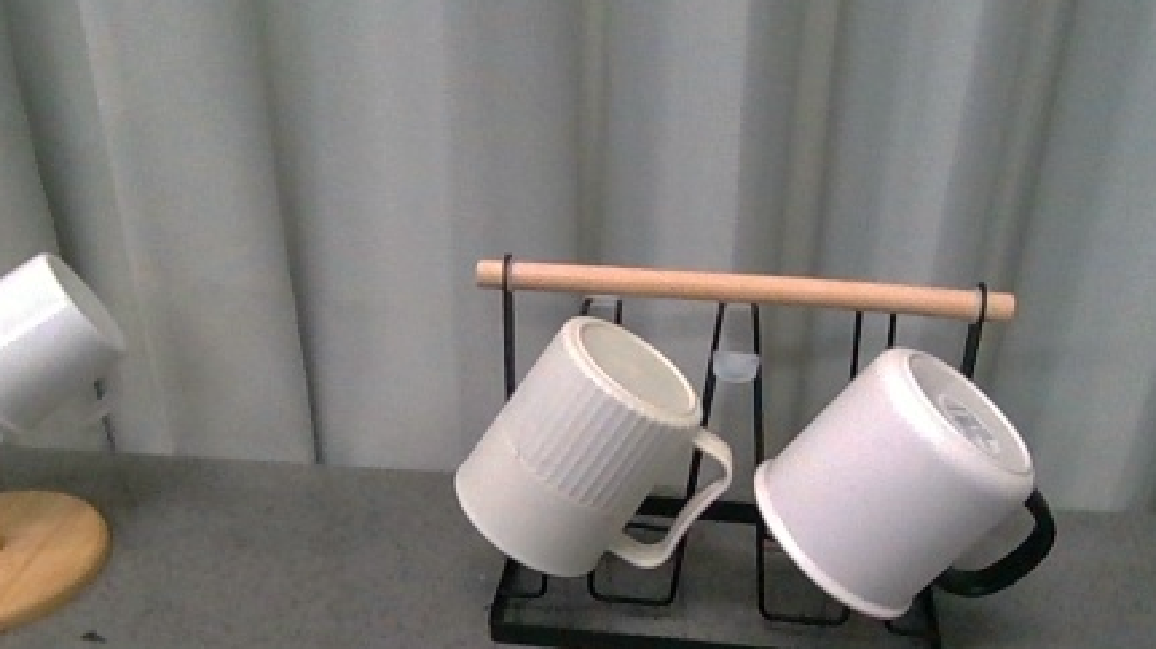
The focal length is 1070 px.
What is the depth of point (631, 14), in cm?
56.1
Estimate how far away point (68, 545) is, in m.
0.603
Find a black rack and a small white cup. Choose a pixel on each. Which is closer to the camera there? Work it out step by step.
Black rack: at (733, 610), depth ≈ 56.6 cm
Small white cup: at (596, 430), depth ≈ 45.8 cm
Compare the depths: 45.8 < 56.6
Answer: small white cup
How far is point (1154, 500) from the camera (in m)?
0.682
